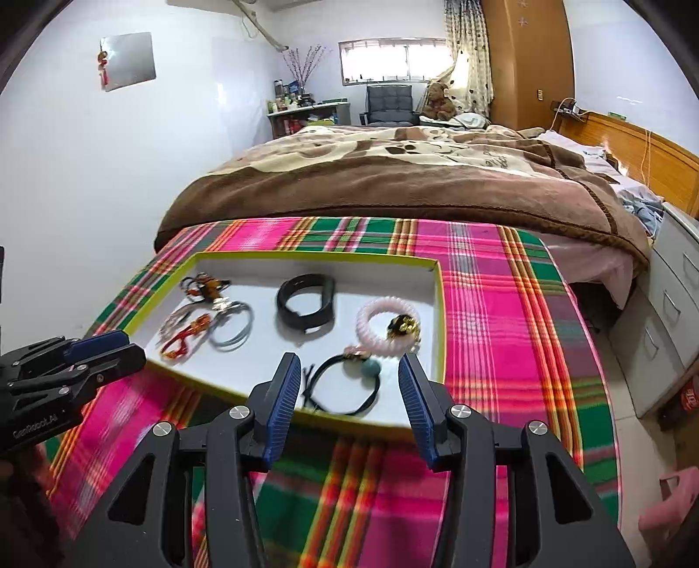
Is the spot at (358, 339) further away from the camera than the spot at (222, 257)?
No.
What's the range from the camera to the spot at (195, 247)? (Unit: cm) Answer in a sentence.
The range from the camera to the spot at (195, 247) is 38.0 centimeters.
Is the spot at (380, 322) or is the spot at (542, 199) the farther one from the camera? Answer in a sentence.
From the camera's viewpoint, the farther of the spot at (380, 322) and the spot at (542, 199) is the spot at (542, 199).
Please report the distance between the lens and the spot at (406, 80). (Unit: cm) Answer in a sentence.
Measured from the camera, the spot at (406, 80) is 207.6 centimeters away.
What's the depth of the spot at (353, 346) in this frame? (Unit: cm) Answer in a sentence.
Relative to the camera, the spot at (353, 346) sits at a depth of 20.3 centimeters.
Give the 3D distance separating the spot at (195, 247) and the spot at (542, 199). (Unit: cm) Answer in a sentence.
The distance of the spot at (195, 247) from the spot at (542, 199) is about 80.4 centimeters.
